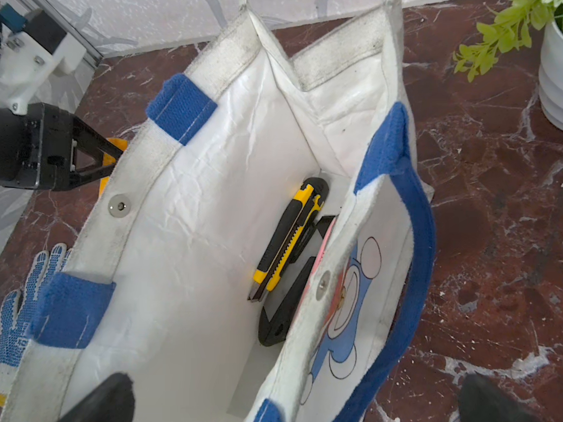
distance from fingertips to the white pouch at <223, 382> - 27.0 centimeters.
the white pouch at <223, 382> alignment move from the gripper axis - 7.0 centimeters left; 21.0 centimeters down.
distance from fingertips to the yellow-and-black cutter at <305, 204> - 30.3 centimeters.
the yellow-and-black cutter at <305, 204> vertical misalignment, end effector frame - 9.2 centimeters down.
